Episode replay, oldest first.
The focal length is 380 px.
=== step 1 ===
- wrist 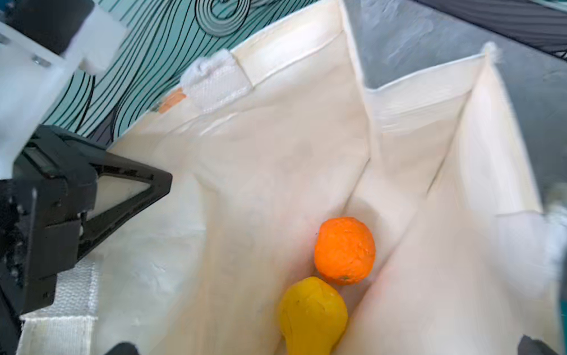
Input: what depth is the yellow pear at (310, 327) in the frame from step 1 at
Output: 0.355 m
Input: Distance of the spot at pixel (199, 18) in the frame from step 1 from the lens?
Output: 0.626 m
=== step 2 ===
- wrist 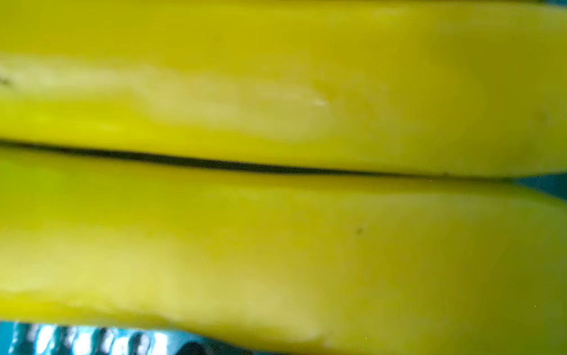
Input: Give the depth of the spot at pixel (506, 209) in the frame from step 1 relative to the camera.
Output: 0.188 m
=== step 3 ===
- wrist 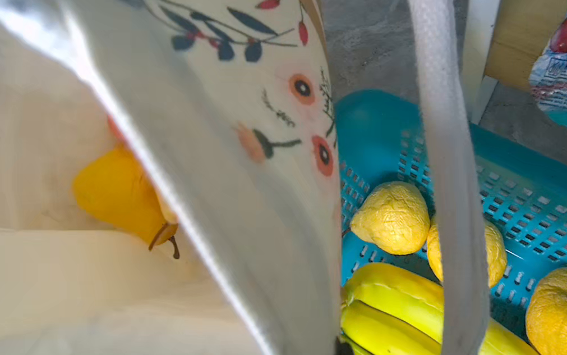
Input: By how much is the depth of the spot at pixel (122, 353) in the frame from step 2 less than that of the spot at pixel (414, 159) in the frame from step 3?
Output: 0.177 m
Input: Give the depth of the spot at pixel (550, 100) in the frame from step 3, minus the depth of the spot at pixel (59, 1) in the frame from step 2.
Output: 0.088 m
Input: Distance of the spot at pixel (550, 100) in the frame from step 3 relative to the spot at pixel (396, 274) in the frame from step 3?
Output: 0.172 m
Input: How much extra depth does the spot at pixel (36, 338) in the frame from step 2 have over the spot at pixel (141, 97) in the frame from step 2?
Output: 0.046 m
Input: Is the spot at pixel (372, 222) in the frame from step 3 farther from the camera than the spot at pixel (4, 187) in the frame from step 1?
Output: yes
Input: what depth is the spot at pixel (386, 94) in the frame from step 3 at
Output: 0.252 m
